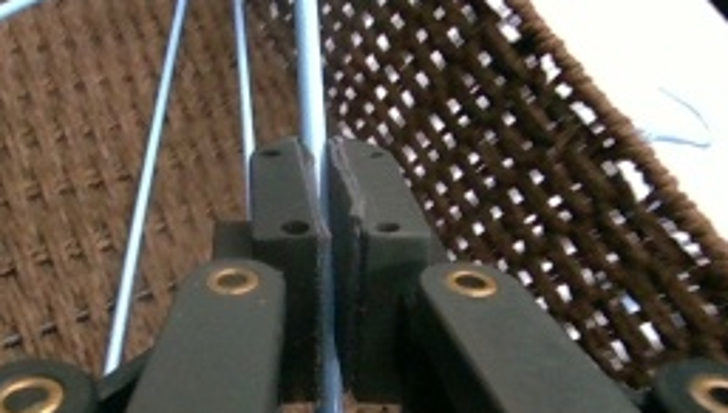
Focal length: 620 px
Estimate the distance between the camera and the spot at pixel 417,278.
approximately 8.9 cm
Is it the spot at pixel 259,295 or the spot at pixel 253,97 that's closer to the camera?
the spot at pixel 259,295
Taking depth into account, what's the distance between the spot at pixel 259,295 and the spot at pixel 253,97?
approximately 23.7 cm
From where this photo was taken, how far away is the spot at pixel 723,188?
approximately 48.4 cm
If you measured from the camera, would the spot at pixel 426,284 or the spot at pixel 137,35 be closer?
the spot at pixel 426,284
